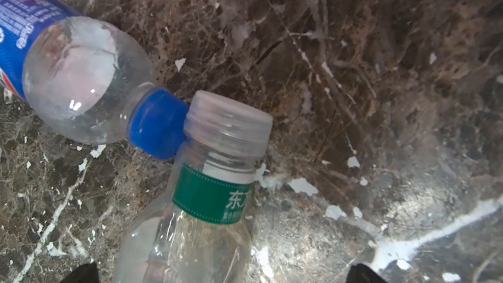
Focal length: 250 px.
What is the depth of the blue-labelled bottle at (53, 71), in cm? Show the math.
Actual size ≈ 4.9 cm
Edge pixels: (32, 107), (86, 17)
Apparent size = √((86 - 32)² + (107 - 17)²) = 105 px
Distance = focal length × actual size / apparent size = 250 × 4.9 / 105 = 11.7 cm
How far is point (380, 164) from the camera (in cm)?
12.5
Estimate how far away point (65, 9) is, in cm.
13.2
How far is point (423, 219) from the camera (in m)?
0.12
